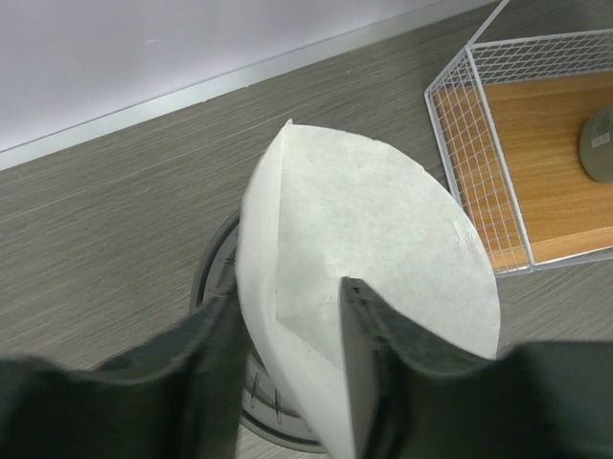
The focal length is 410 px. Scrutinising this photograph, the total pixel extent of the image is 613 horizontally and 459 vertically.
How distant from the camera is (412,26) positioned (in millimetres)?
441

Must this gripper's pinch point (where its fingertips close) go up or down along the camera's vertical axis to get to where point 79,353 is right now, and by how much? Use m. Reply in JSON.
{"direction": "down", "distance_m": 0.081}

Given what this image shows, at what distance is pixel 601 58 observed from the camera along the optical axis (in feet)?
1.530

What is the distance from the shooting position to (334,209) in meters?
0.159

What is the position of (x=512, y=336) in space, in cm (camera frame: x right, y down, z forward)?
(19.9, 10.3, 39.7)

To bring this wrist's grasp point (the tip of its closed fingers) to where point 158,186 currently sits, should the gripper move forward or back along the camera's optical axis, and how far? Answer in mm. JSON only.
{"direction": "forward", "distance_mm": 216}

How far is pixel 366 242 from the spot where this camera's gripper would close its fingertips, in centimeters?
3.1

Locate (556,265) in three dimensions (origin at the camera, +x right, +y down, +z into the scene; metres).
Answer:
(0.253, 0.036, 0.416)

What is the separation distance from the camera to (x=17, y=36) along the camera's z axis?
260 millimetres

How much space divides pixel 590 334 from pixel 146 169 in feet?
1.505

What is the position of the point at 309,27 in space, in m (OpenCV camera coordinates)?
(0.003, -0.194, 0.396)

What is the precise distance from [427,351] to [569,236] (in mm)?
416

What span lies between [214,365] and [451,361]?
4.9 cm

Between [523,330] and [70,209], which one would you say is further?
[523,330]

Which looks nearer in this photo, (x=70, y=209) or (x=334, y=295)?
(x=334, y=295)

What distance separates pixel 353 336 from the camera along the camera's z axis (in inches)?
4.47

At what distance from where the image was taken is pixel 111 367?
6.7 centimetres

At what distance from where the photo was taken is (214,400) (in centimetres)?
9.2

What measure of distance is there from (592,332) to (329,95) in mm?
356

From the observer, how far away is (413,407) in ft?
0.207

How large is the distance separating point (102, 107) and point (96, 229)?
10.8cm

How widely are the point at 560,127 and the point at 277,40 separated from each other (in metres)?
0.309

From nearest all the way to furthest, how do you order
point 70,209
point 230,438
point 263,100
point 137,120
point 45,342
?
point 230,438 → point 45,342 → point 70,209 → point 137,120 → point 263,100

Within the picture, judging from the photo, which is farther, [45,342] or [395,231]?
[45,342]

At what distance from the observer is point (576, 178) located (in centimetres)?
42.7

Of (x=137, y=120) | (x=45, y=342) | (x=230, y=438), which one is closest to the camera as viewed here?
(x=230, y=438)

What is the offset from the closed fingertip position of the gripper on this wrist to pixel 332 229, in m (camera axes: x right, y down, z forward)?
(0.013, -0.018, 0.008)
